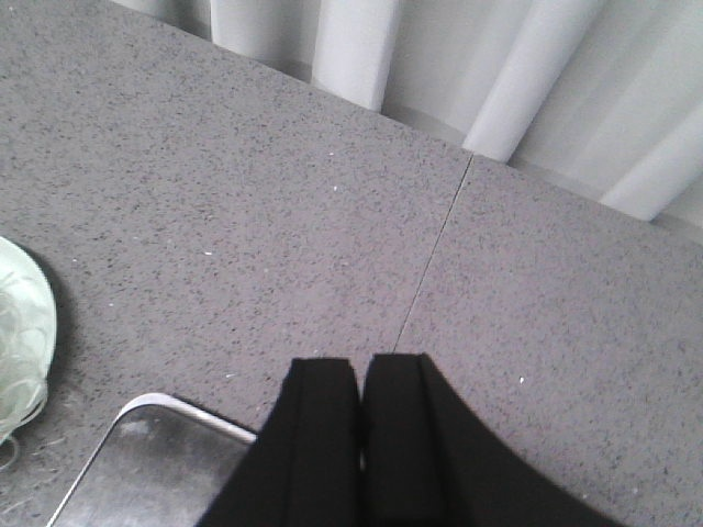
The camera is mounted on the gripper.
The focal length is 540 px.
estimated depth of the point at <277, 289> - 16 inches
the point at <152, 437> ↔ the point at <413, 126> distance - 14 inches
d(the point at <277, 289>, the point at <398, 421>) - 13 inches
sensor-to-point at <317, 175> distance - 18 inches
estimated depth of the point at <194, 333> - 15 inches
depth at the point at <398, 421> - 4 inches
